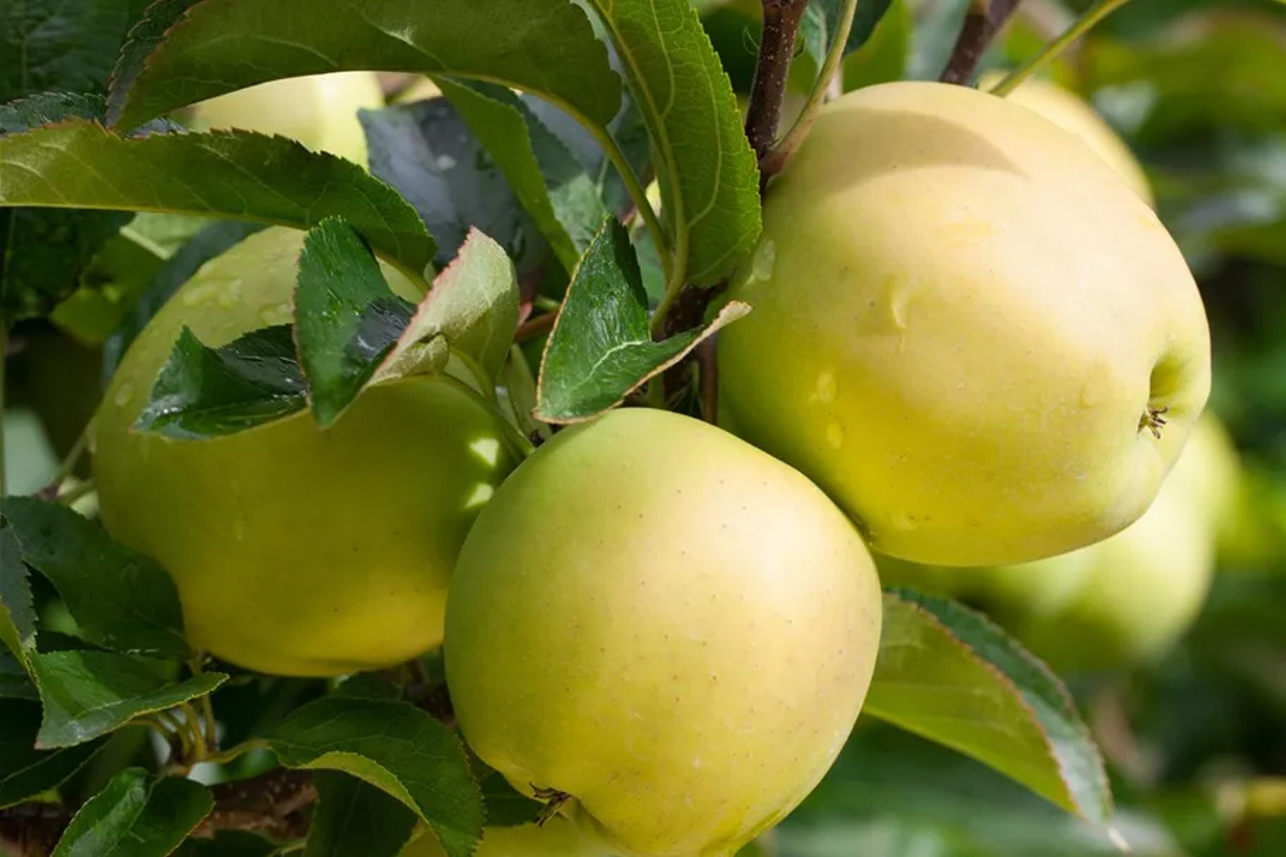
In this image, the depth of the green leaf at 984,700 is roughly 374 mm.
Measured from the camera, the ripe apple at 964,328 is 320 mm away.
By my estimate, point 1063,188 is 331 mm from the camera.
